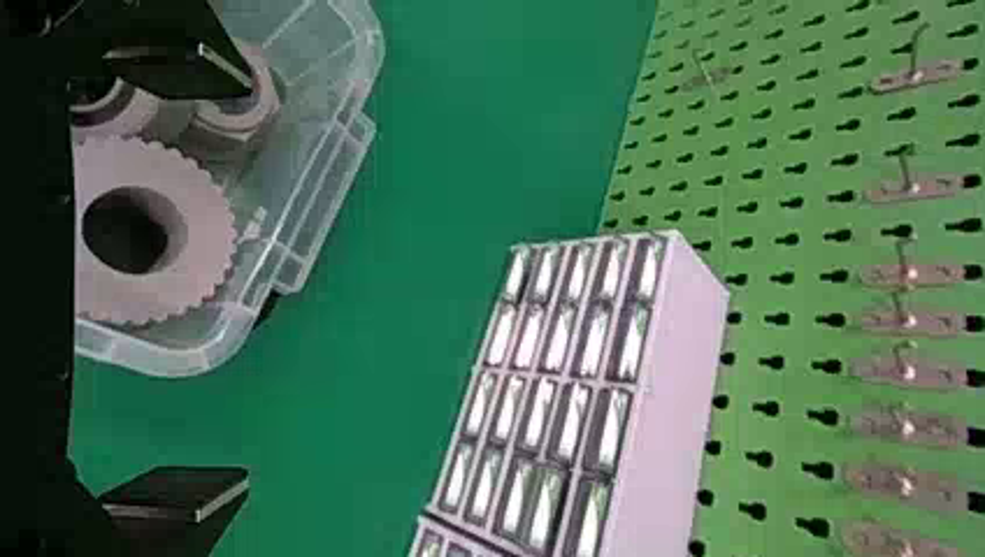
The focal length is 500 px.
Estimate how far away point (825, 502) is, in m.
0.439
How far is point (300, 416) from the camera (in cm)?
44.8
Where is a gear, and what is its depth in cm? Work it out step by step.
Location: (135, 175)
Edges: (155, 145), (155, 319)
Size in the image = 319 − 145 = 174 px
Actual size ≈ 10.0 cm
Distance = focal length × actual size ÷ size in the image = 500 × 10.0 ÷ 174 = 28.7 cm
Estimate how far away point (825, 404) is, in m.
0.472
